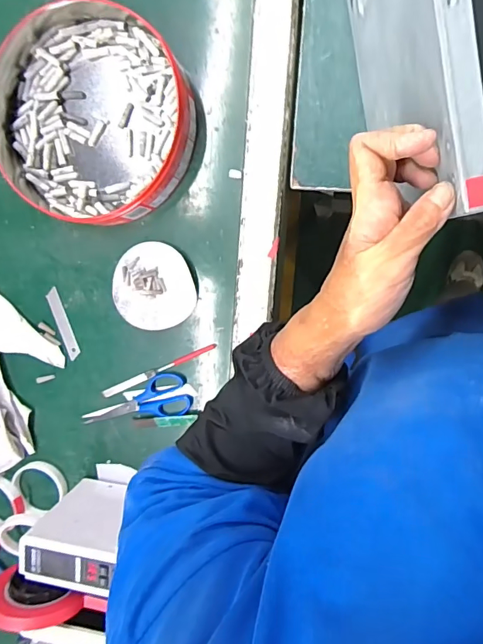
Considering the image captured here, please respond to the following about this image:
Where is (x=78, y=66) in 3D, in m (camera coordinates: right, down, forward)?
(-0.205, -0.322, 0.565)

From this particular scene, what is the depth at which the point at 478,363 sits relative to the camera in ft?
0.945

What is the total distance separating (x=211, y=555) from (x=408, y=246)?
218 millimetres

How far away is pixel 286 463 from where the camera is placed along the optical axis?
0.339 m

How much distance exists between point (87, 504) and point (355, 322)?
52.0cm

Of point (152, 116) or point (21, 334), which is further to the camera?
point (21, 334)

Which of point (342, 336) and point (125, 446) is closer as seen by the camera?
point (342, 336)

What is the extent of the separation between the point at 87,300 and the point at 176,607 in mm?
449

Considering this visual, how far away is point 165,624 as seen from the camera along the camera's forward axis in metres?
0.250

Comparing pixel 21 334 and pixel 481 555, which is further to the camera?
pixel 21 334

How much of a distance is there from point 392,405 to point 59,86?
0.561 metres

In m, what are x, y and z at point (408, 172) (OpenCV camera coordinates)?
(0.105, -0.094, 0.281)

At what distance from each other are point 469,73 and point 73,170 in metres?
0.497

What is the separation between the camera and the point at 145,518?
0.325m

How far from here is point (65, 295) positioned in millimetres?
622

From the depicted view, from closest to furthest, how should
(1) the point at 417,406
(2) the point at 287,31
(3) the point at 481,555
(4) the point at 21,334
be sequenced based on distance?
(3) the point at 481,555
(1) the point at 417,406
(2) the point at 287,31
(4) the point at 21,334

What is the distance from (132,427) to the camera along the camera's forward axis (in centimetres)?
64.5

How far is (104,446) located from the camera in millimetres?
651

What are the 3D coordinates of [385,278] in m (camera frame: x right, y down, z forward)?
(0.082, -0.025, 0.253)

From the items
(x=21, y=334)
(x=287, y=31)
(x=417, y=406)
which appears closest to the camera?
(x=417, y=406)

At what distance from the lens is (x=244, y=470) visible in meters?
0.331

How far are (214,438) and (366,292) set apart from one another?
6.31 inches

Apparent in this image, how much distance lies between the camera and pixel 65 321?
2.060ft
